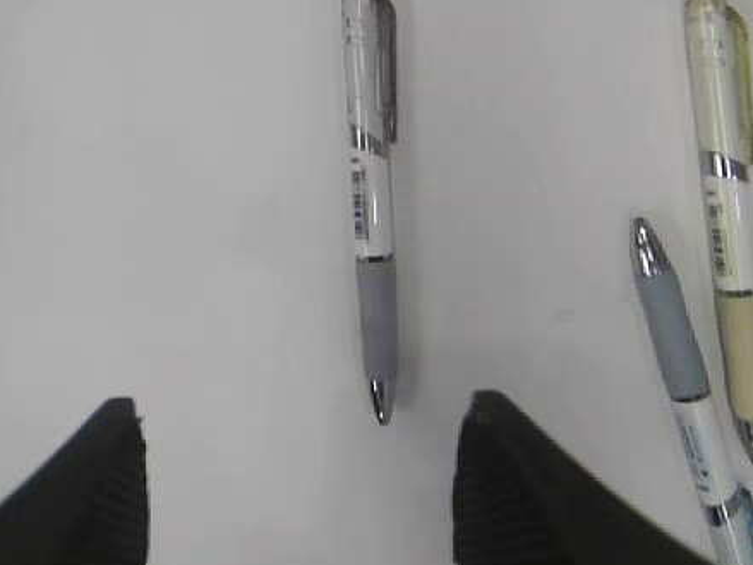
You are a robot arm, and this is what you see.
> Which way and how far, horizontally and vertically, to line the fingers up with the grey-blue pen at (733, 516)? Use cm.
right: 13.4 cm / down: 10.8 cm
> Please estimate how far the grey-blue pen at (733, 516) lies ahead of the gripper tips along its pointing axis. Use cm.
9.6 cm
